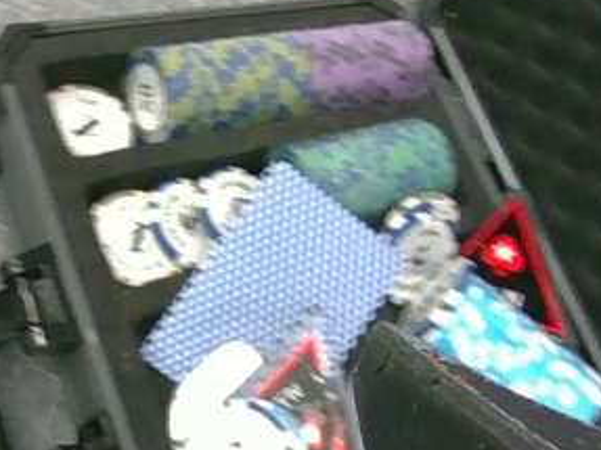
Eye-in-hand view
In this picture, how far from the camera is the spot at pixel (19, 333)? Roughly is fine.
Answer:
296 mm
Need depth of the spot at pixel (24, 137) from the camera. Roughly is fine.
Answer:
312 mm
Given 300 mm, is the spot at pixel (547, 72) nearer the camera than that?
Answer:
Nope
checking depth order, the spot at pixel (493, 310) or the spot at pixel (566, 440) nearer the camera?
Answer:
The spot at pixel (566, 440)
Estimate how far from the lens the spot at pixel (585, 172) is. Roughly is fine.
Answer:
441 mm
Depth to the spot at pixel (24, 448), please. Roughly is fine.
Answer:
311 mm
what's the real distance the spot at pixel (24, 448) to the spot at pixel (585, 172)
Roughly is fine.
Answer:
277 mm
